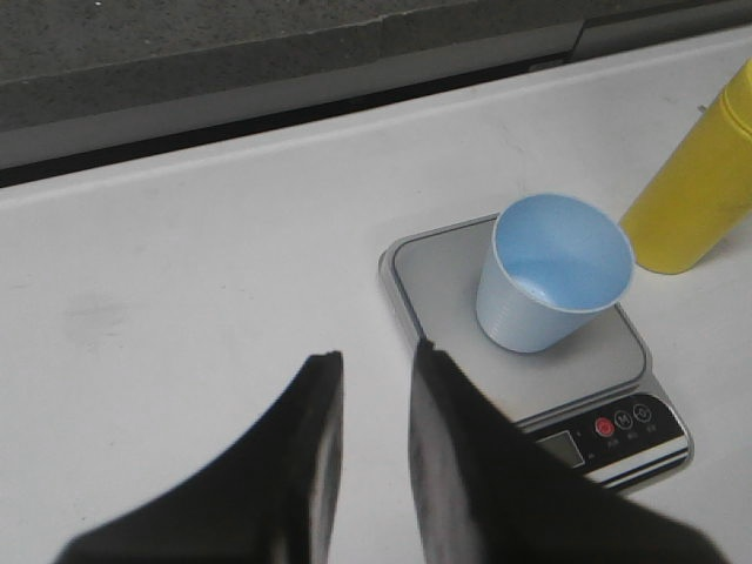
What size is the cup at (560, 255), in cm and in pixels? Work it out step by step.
Actual size ≈ 9.4 cm
Opposite edges: (476, 311), (613, 221)
Size in the image = √((613 - 476)² + (311 - 221)²) = 164 px
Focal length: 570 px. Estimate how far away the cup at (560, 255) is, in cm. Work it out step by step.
Distance from the camera = focal length × actual size / size in the image = 570 × 9.4 / 164 = 32.7 cm
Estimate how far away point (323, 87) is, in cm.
48.2
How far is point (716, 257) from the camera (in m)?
0.460
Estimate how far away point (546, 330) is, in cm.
31.6
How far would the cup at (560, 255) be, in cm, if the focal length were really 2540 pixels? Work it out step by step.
Distance from the camera = focal length × actual size / size in the image = 2540 × 9.4 / 164 = 145.6 cm
